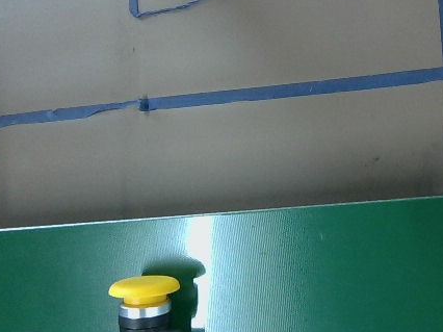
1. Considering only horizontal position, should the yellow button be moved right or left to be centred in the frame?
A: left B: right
B: right
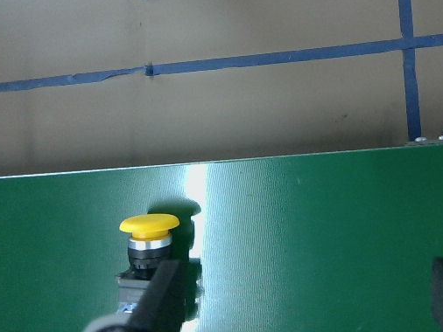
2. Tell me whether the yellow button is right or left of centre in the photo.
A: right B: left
B: left
